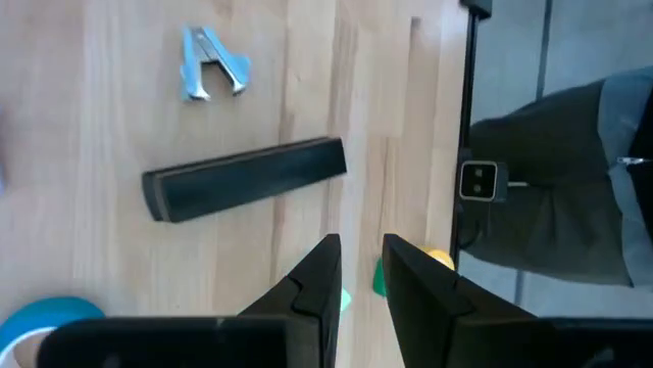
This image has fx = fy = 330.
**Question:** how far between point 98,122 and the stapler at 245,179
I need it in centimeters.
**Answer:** ~10.7 cm.

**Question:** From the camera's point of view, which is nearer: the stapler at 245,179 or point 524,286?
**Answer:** The stapler at 245,179.

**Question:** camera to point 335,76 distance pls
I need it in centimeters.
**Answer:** ~31.1 cm.

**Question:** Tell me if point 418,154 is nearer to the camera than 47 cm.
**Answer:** Yes.

